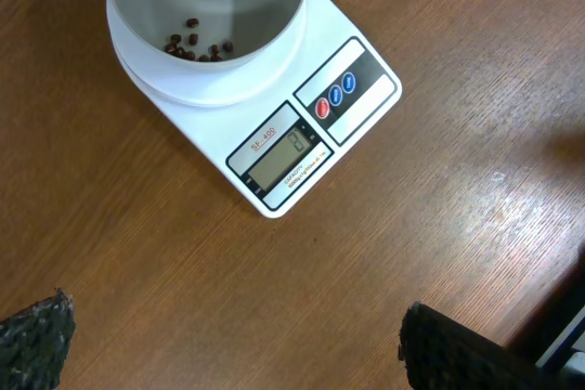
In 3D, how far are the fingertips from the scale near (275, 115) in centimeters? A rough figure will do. 20
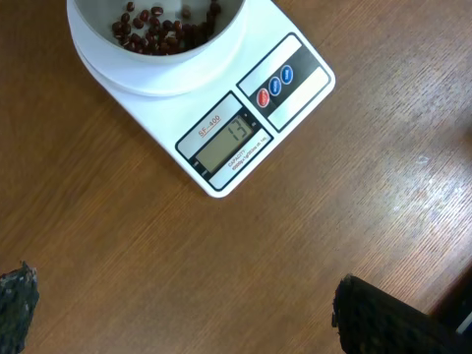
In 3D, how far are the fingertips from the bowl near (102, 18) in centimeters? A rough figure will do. 22
